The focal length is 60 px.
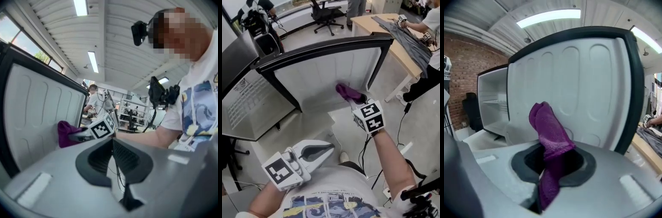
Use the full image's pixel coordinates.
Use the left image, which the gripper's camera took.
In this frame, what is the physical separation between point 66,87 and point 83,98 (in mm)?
128

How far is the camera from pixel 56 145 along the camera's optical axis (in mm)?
214

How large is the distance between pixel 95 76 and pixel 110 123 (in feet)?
12.58

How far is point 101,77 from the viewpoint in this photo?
3.38 metres

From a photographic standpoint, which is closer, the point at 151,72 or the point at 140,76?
the point at 151,72

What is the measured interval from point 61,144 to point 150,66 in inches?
103.94

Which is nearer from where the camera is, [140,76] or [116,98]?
[140,76]

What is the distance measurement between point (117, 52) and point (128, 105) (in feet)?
9.25

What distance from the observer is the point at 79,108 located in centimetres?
32.6

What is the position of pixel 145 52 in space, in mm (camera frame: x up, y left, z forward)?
(1500, -972, 1196)

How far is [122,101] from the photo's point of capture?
11.754 feet

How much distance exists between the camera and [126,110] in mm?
3579

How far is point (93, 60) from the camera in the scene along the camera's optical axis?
5.398 ft

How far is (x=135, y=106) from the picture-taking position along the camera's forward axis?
373.0 cm

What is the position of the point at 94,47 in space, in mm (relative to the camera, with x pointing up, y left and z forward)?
(1865, 460, 1472)

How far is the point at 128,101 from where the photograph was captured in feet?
12.01

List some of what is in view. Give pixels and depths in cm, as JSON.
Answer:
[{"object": "cloth", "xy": [65, 132], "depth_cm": 21.7}]

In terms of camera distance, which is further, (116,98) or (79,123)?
(116,98)
